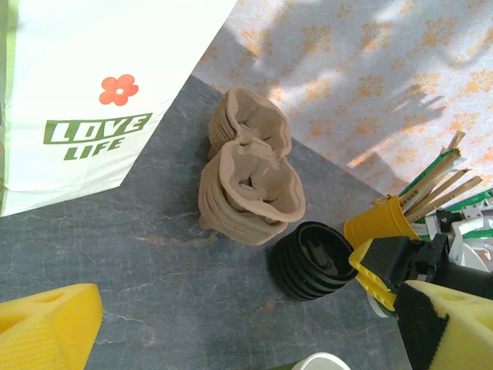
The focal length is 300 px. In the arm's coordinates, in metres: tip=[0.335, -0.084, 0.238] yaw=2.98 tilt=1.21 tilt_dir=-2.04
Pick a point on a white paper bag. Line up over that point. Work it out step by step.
White paper bag: at (93, 76)
Where the gripper would land: (72, 367)
Error right in the picture: about -0.067 m, after correcting for the viewing angle (in raw pixels, the point is right of the landing spot)
Error up in the picture: about 0.123 m
Picture right, in the arm's axes = (cos(yaw), sin(yaw)) = (cos(2.98), sin(2.98)) = (-0.987, 0.161)
Picture up, in the arm's axes = (-sin(yaw), cos(yaw)) = (-0.161, -0.987)
Move = error right * picture right + error up * picture up = -0.067 * (-0.987, 0.161) + 0.123 * (-0.161, -0.987) = (0.046, -0.132) m
Target = tip + move = (0.335, -0.084) + (0.046, -0.132) = (0.381, -0.216) m
Length of the move = sqrt(0.046^2 + (-0.132)^2) = 0.140 m
Lined up already (within 0.02 m)? 0.140 >= 0.02, so no
